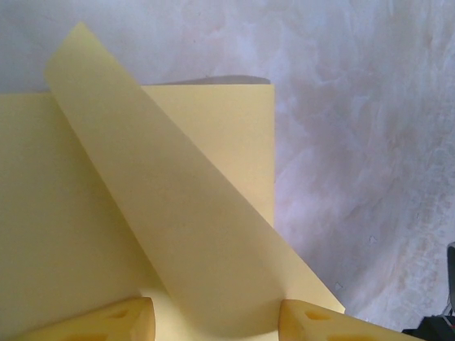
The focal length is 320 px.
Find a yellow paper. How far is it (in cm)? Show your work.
Position in the image: (221, 260)
Edge pixels: (50, 86), (277, 338)
Span in pixels = sqrt((277 - 50)^2 + (338 - 86)^2) = 339 px
Physical span: about 9.0 cm
Depth = focal length * physical span / span in pixels = 320 * 9.0 / 339 = 8.5 cm
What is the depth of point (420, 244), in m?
0.333
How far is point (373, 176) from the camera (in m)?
0.204
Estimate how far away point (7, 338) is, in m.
0.070
